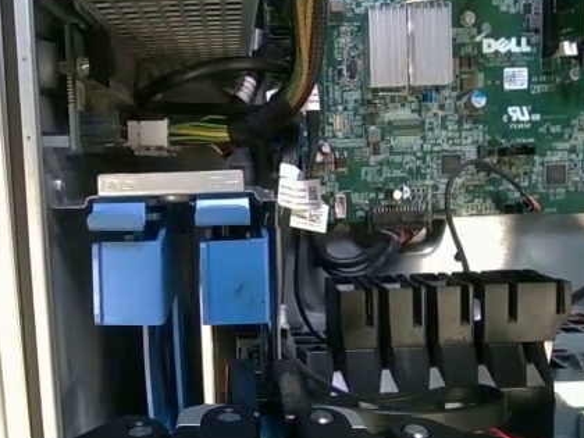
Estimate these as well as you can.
10 cm wide hole, the silver heatsink at (409, 35) pass or not -> yep
